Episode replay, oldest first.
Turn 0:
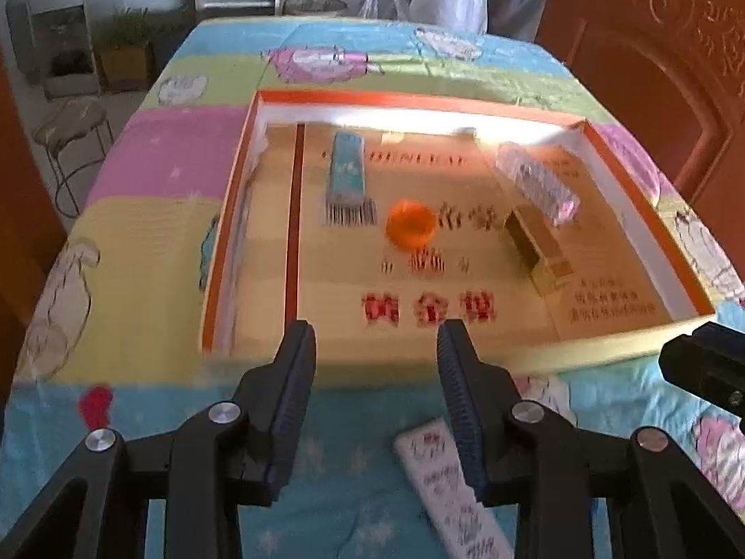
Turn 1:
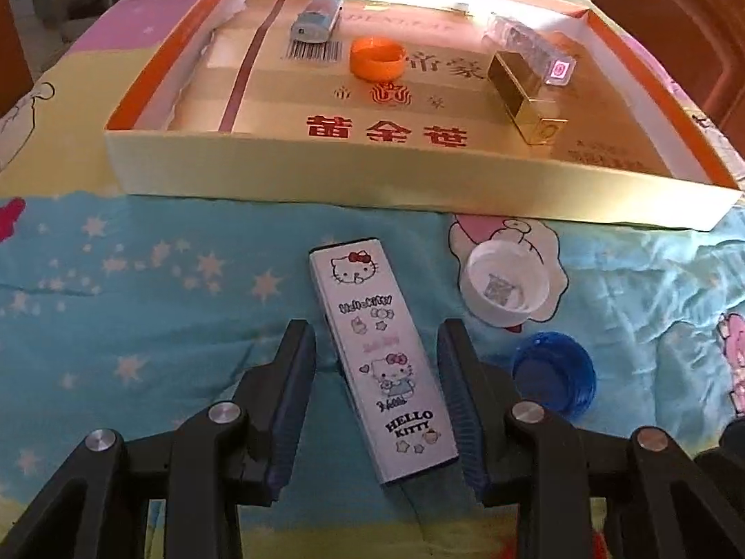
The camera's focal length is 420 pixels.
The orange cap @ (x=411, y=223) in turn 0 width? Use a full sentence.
The true width of the orange cap @ (x=411, y=223) in turn 0 is 0.029 metres.

